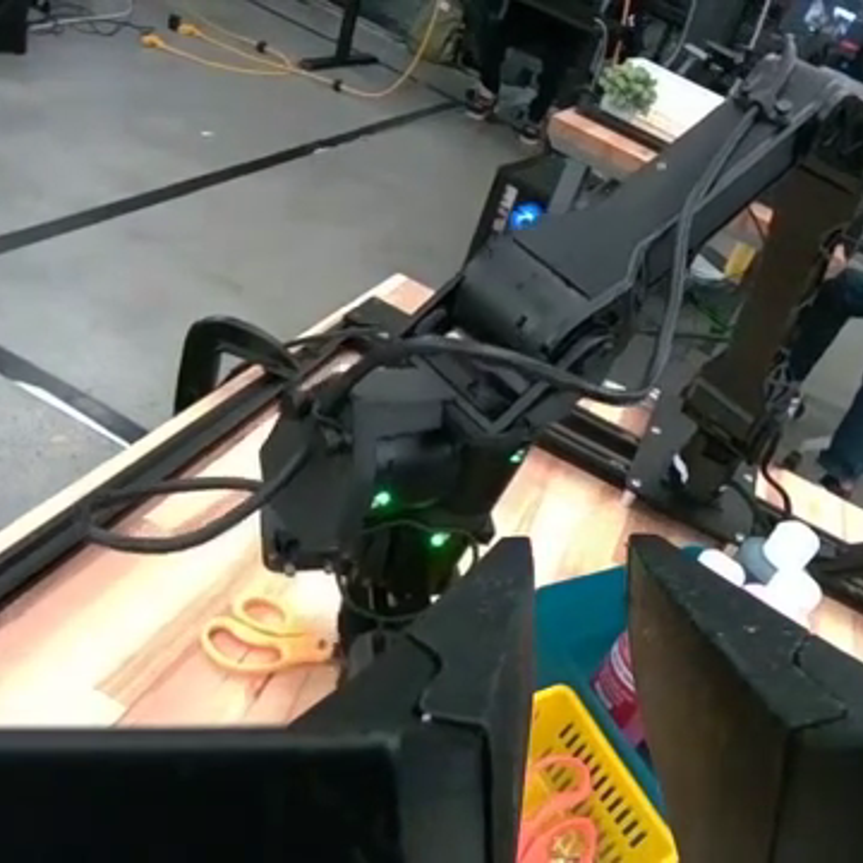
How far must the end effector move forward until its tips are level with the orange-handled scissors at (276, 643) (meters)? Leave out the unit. 0.311
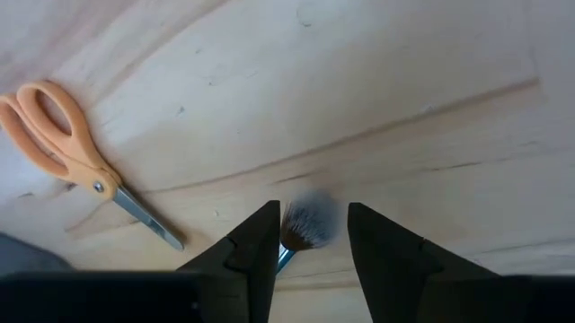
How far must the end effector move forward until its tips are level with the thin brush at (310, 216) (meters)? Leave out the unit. 0.011
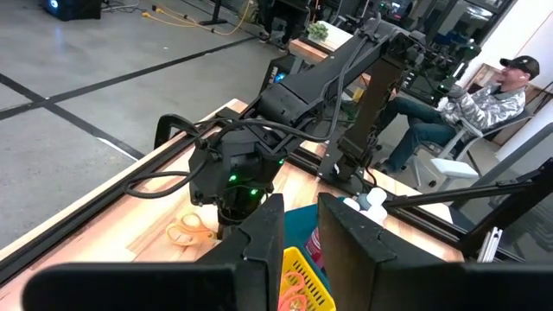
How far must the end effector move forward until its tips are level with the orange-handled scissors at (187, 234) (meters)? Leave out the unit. 0.307
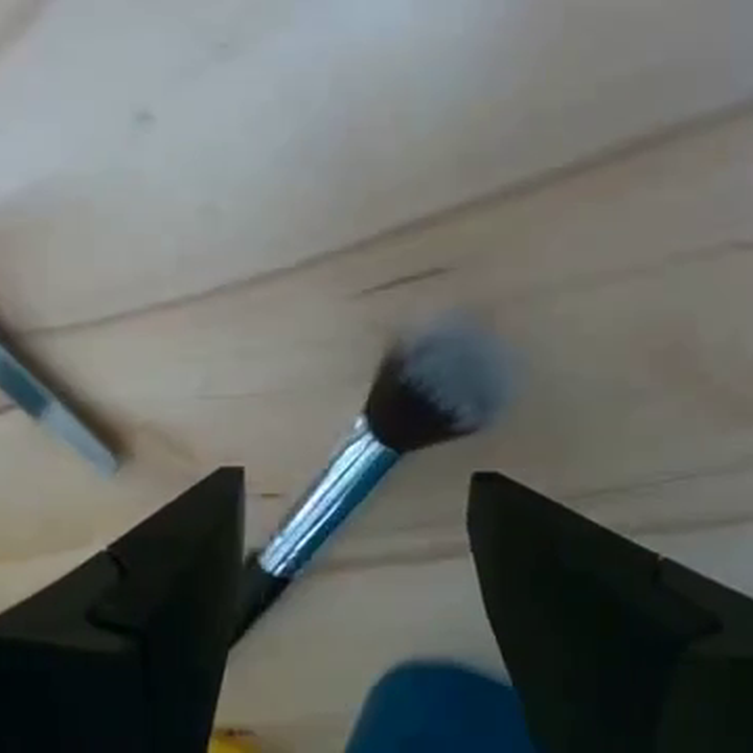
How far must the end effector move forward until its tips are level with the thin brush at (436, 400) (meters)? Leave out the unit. 0.014
